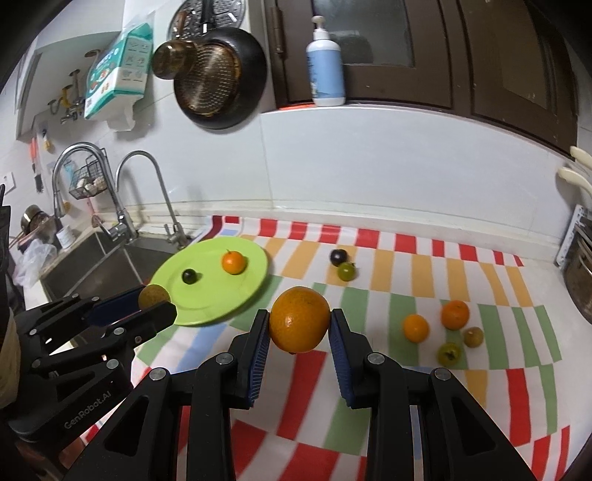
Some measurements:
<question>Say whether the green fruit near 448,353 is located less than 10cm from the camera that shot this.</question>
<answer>No.</answer>
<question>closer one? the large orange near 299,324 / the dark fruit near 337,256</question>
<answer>The large orange.</answer>
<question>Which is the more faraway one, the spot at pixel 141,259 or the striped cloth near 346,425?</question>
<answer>The spot at pixel 141,259.</answer>
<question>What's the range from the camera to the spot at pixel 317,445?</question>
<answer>Around 15.9cm.</answer>
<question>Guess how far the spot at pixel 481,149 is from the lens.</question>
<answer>Around 27.3cm.</answer>
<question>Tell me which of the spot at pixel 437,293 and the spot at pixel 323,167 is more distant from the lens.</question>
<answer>The spot at pixel 323,167.</answer>
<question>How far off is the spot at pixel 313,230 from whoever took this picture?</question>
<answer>Around 45.7cm.</answer>
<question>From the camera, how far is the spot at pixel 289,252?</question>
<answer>Around 42.3cm.</answer>
